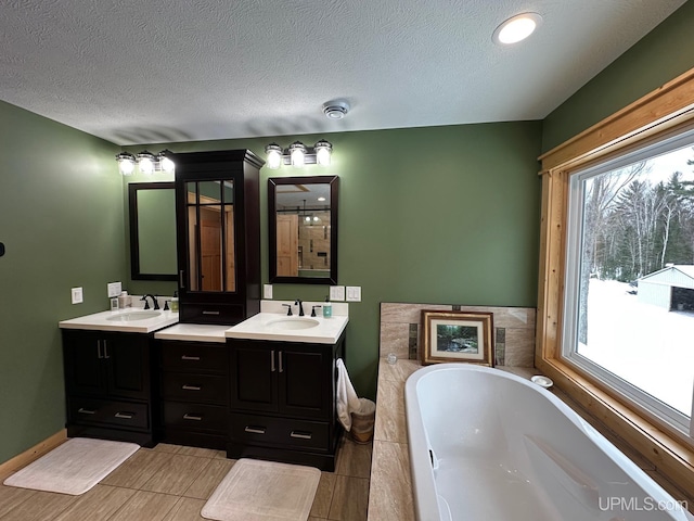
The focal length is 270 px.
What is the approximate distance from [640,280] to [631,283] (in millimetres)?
56

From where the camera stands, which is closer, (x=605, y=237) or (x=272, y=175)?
(x=605, y=237)

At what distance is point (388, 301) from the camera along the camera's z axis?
2.27m

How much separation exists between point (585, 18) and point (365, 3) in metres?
0.92

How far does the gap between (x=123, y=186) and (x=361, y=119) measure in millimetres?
2315

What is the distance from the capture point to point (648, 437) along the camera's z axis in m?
1.18

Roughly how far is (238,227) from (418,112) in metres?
1.59

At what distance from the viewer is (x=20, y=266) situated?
1859 mm

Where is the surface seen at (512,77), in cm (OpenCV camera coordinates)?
(93, -102, 152)

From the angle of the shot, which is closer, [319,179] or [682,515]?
[682,515]

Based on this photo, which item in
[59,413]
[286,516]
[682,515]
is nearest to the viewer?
[682,515]

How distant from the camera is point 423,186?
219 centimetres

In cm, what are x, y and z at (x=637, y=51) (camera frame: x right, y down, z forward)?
(134, -96, 125)

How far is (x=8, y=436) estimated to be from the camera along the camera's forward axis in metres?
1.79

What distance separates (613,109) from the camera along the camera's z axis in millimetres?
1390

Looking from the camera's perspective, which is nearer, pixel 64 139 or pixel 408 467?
pixel 408 467

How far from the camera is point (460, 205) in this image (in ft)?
7.07

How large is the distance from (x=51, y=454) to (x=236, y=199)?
88.3 inches

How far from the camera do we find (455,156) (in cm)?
214

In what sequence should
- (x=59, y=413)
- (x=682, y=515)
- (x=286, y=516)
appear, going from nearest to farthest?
(x=682, y=515) < (x=286, y=516) < (x=59, y=413)

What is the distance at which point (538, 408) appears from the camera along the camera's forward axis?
156 cm

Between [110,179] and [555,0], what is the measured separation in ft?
10.8

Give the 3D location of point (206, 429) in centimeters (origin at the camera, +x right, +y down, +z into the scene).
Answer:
(-103, 124, 200)
